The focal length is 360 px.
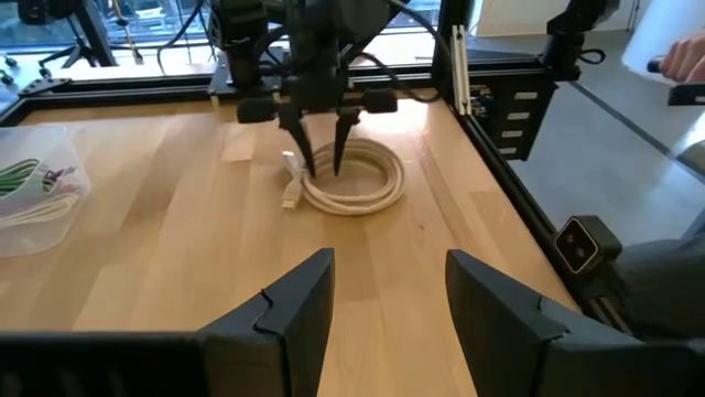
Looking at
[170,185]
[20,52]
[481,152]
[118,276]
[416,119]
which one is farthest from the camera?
[20,52]

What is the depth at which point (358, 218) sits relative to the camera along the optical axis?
42.4cm

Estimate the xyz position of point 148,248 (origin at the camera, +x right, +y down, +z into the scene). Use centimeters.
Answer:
(-22.8, 5.1, 38.9)

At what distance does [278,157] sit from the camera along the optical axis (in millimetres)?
514

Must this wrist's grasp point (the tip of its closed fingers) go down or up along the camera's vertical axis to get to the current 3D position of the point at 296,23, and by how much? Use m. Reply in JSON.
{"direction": "up", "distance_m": 0.214}

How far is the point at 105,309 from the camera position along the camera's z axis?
13.15 inches

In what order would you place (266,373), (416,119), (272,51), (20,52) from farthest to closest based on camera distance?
(20,52), (272,51), (416,119), (266,373)

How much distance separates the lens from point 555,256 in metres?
0.374

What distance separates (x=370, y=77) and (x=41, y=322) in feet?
1.911

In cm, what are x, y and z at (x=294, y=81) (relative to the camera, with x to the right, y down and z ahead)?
(-6.7, -13.3, 39.1)

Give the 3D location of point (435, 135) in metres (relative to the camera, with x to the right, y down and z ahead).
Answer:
(0.126, -0.105, 0.562)

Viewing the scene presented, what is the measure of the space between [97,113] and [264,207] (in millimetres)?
402

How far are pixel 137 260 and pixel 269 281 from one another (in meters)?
0.148

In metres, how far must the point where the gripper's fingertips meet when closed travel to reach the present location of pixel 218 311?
0.277

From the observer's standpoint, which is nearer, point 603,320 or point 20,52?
point 603,320

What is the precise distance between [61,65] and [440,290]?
3.350 meters

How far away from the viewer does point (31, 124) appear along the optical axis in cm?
57.2

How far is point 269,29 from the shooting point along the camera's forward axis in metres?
0.603

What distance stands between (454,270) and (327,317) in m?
0.036

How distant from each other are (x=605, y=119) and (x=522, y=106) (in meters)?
2.090

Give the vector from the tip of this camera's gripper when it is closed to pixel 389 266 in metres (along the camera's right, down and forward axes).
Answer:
(0.025, 0.048, 0.264)

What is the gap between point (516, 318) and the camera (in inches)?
2.58

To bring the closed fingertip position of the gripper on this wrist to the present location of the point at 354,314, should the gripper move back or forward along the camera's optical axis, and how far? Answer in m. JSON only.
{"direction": "forward", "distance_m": 0.222}

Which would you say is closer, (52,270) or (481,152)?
(52,270)

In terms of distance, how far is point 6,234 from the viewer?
39.8 cm

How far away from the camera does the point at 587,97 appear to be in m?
2.558

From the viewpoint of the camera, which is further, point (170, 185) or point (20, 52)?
point (20, 52)
